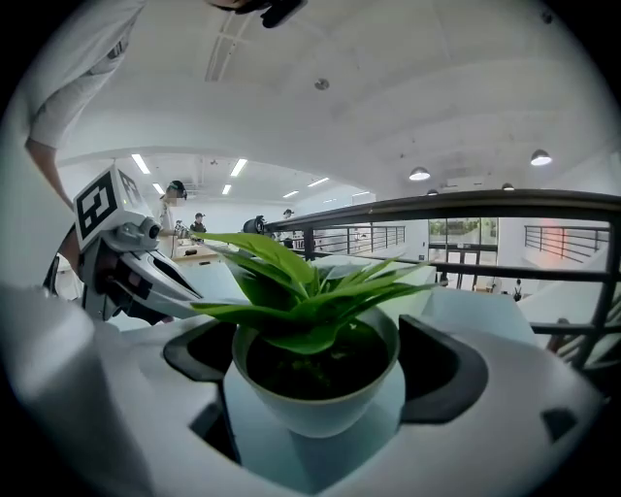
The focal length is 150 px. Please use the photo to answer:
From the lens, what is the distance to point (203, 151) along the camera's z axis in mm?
1582

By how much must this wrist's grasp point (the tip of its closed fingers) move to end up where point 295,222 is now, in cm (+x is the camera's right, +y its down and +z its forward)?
(-11.6, -20.5, 84.2)

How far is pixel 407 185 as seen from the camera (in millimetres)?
5967

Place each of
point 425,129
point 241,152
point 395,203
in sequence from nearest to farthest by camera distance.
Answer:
point 395,203 → point 241,152 → point 425,129

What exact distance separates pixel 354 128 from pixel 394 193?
144.39 inches

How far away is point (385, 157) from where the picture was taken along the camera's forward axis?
14.058ft

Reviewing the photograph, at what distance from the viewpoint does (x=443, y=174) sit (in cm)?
445.6

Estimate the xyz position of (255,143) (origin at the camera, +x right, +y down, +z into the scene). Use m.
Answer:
(-0.944, -1.659, 1.993)

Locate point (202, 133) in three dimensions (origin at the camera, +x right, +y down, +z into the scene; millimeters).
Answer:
(-1544, -1553, 1429)

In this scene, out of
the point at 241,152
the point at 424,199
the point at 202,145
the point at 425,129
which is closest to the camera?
the point at 424,199

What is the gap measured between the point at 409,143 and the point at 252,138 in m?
4.255

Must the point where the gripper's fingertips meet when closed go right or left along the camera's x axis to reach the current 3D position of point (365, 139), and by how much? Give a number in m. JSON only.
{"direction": "right", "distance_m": 1.463}

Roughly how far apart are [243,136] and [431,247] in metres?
8.325

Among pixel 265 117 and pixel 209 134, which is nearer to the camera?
pixel 209 134

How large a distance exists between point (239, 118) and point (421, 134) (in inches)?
171.13

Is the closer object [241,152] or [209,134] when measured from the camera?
[209,134]

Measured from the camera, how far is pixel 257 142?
2.009 meters

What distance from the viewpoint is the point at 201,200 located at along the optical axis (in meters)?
5.883

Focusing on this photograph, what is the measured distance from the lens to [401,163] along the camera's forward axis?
4.469 m

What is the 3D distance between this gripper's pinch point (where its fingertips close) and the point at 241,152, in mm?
2570

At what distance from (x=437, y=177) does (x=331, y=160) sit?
5.157m

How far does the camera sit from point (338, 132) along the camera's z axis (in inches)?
120.66

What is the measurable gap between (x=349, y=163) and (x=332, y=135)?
34.41 inches

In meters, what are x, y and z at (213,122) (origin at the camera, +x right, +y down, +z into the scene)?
(-1.432, -1.761, 1.478)

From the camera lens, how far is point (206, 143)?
1.514m

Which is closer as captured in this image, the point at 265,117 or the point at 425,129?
the point at 265,117
